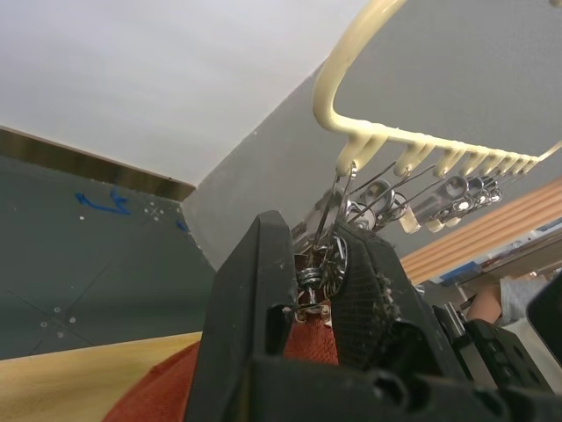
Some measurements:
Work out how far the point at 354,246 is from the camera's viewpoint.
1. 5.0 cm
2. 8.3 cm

2. 8.3 cm

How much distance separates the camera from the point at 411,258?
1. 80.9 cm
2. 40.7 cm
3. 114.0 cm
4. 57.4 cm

4. 57.4 cm

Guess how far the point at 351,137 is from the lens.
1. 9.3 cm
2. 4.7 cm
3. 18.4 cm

1. 9.3 cm

